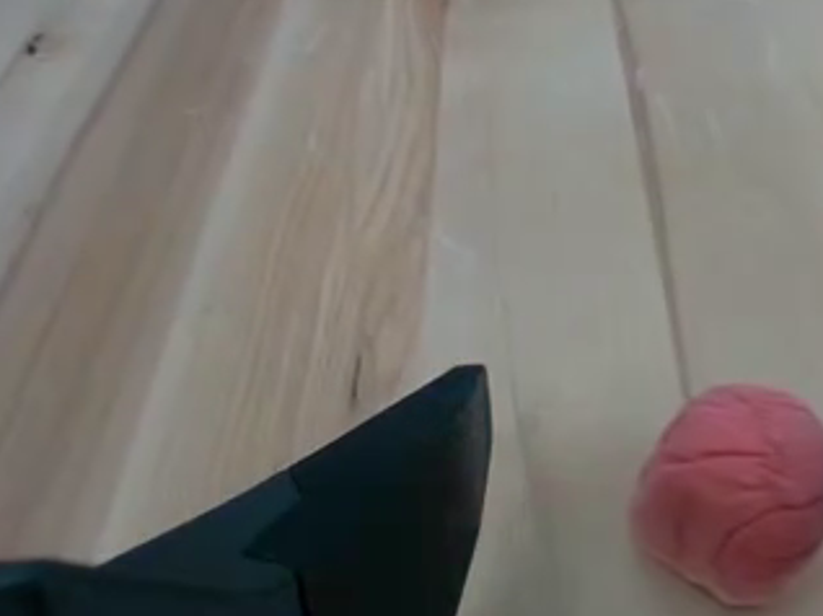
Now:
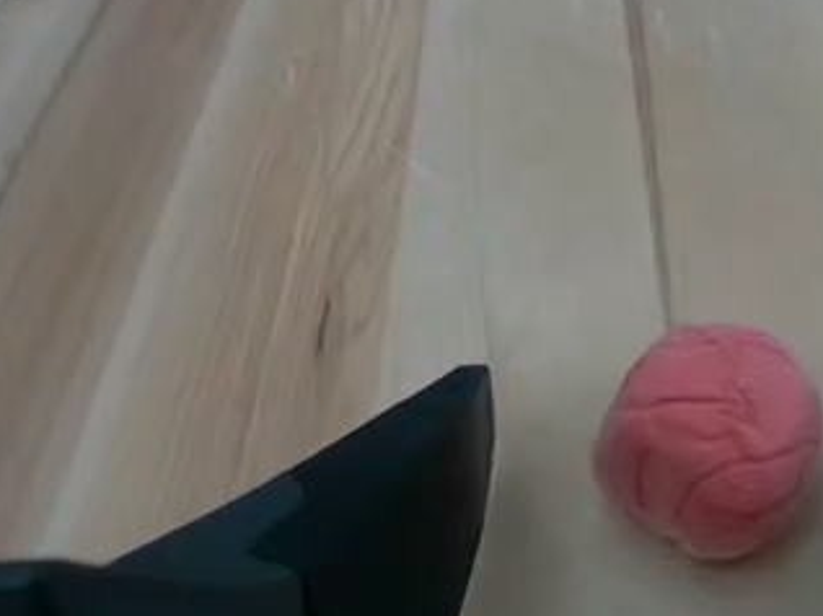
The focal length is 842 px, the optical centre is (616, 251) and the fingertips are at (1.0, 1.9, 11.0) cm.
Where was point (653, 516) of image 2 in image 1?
[689, 564]
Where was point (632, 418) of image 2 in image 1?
[674, 470]
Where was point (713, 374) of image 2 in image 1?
[748, 429]
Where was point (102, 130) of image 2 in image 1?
[125, 187]
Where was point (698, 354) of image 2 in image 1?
[733, 412]
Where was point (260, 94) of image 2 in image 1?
[281, 158]
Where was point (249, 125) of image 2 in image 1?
[272, 188]
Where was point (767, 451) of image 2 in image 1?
[799, 500]
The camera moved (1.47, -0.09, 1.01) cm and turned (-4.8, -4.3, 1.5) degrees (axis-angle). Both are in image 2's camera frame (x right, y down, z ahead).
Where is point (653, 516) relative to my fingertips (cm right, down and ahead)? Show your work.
Same point in image 1: (689, 564)
Lens distortion: small
With the camera's turn undone = (689, 564) rotated by (4.8, 4.3, -1.5) degrees = (758, 486)
Parallax in x = 758 - 653 = 105 px
Pixels from centre = 758 - 616 = 142 px
Depth = (focal length · move right - pixels from centre · move ahead) / parallax = (842 · 1.47 - 142 · 1.01) / 105 = (1237.74 - 143.42) / 105 = 1094.32 / 105 = 10.4 cm
Right of the camera = (x - centre x) · depth / focal length = (653 - 616) · 10.4 / 842 = 0.5 cm
Down from the camera = (y - centre y) · depth / focal length = (516 - 251) · 10.4 / 842 = 3.3 cm
Offset = (right, down, depth) - fingertips = (0.5, 3.3, 10.4) - (1.0, 1.9, 11.0) = (-0.5, 1.4, -0.6) cm
Would the fingertips close on that exact spot? maybe
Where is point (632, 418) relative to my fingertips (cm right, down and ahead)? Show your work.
Same point in image 1: (674, 470)
Lens distortion: small
With the camera's turn undone = (674, 470) rotated by (4.8, 4.3, -1.5) degrees = (741, 395)
Parallax in x = 741 - 632 = 109 px
Pixels from centre = 741 - 616 = 125 px
Depth = (focal length · move right - pixels from centre · move ahead) / parallax = (842 · 1.47 - 125 · 1.01) / 109 = (1237.74 - 126.25) / 109 = 1111.49 / 109 = 10.2 cm
Right of the camera = (x - centre x) · depth / focal length = (632 - 616) · 10.2 / 842 = 0.2 cm
Down from the camera = (y - centre y) · depth / focal length = (418 - 251) · 10.2 / 842 = 2.0 cm
Offset = (right, down, depth) - fingertips = (0.2, 2.0, 10.2) - (1.0, 1.9, 11.0) = (-0.8, 0.1, -0.8) cm
Would the fingertips close on that exact spot? yes
